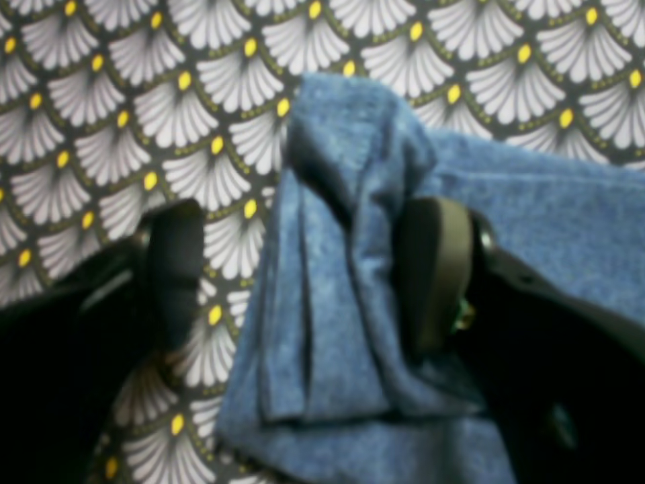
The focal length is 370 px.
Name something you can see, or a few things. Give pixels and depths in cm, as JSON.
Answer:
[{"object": "shirt", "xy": [327, 303], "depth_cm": 10.2}]

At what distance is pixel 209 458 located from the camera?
0.12 metres

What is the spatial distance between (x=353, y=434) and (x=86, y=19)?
0.18m

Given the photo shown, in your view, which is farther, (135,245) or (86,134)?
(86,134)

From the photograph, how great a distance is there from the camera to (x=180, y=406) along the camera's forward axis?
0.13 m

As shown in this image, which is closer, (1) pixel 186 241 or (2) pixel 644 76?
(1) pixel 186 241

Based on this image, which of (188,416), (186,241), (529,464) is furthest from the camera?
(188,416)

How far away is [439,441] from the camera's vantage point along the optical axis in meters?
0.10

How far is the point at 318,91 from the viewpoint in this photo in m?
0.11

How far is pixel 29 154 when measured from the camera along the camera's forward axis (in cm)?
13.8

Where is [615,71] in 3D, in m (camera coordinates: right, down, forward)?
(0.103, -0.060, 0.134)

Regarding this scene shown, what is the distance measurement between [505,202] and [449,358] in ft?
0.16

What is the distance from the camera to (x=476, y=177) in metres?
0.11

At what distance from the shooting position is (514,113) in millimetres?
134

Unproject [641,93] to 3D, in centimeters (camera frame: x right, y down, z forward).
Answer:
(11.1, -5.2, 13.3)

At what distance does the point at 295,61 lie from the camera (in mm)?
139

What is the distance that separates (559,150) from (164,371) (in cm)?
16.0
